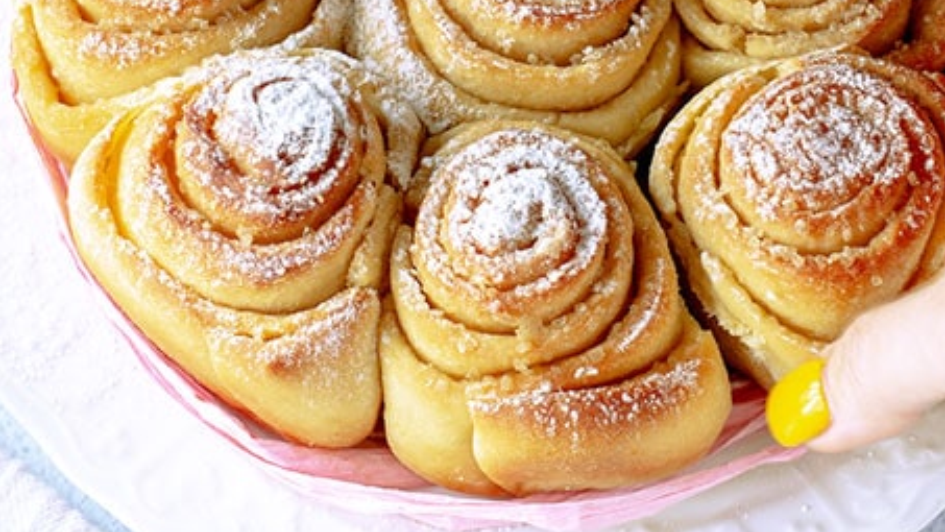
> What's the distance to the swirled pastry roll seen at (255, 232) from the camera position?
roughly 73.5 centimeters
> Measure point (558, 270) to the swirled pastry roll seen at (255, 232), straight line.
roughly 7.3 centimeters
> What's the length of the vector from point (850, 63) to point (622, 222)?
roughly 7.2 centimeters
